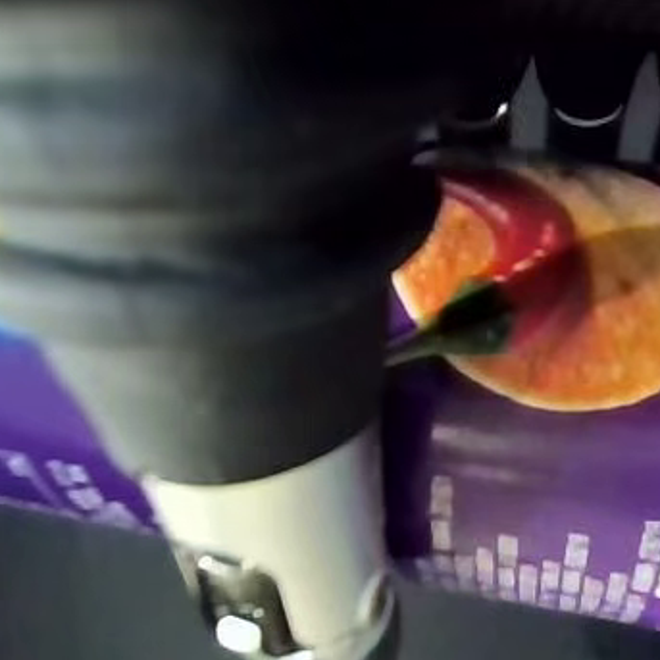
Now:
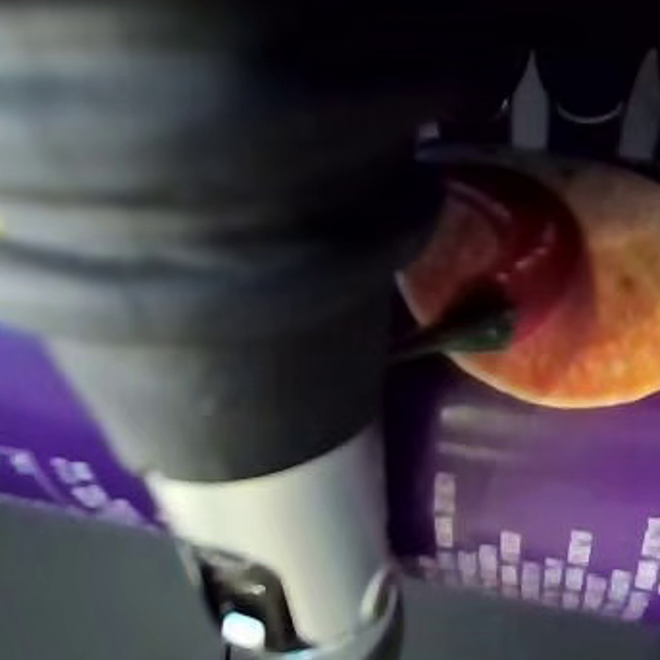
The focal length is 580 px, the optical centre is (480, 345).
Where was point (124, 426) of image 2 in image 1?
on the gripper
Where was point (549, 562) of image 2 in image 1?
moved
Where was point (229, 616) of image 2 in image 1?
on the gripper
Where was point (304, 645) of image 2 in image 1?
on the gripper
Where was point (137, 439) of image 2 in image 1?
on the gripper
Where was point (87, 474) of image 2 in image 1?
on the gripper
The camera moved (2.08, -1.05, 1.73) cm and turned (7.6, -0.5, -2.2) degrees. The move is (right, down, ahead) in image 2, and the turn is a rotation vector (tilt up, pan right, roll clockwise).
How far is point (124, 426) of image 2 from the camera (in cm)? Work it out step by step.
Match in image 1: it moves with the camera, so can't triangulate
Depth by eye ≈ 5.9 cm
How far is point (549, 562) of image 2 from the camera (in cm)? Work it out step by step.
Match in image 1: it moved, so can't triangulate
Depth by eye ≈ 8.0 cm
